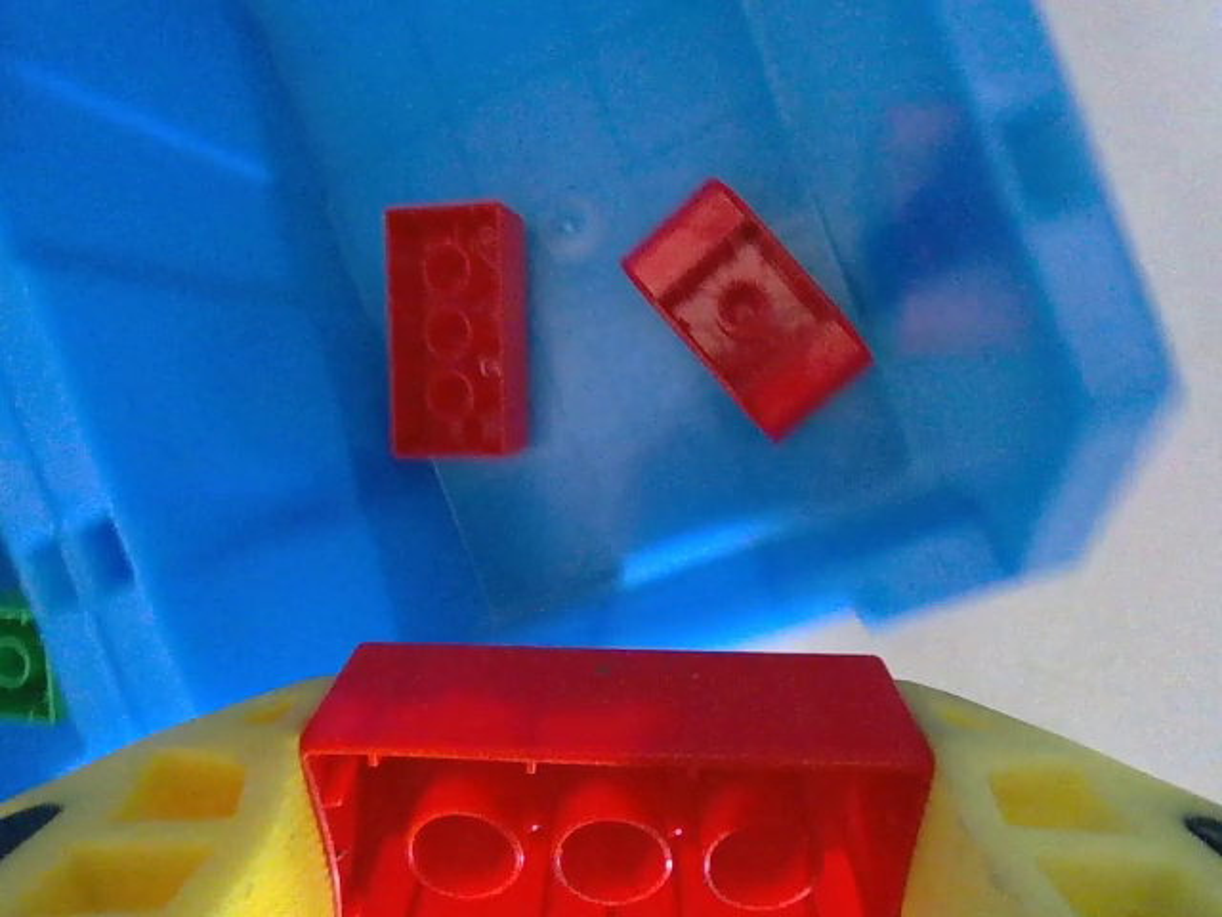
Q: In this wrist-camera shot, is the blue tray at (214, 524) to the right or the left of the red lego at (715, 272)?
A: Left
Q: Image-space vertical direction needed to move the red lego at (715, 272) onto the blue tray at (214, 524): up or down?
A: Down
Q: Would a 6 centimeters gap between the fingers be too small for the red lego at (715, 272)? Answer yes or no.
A: No
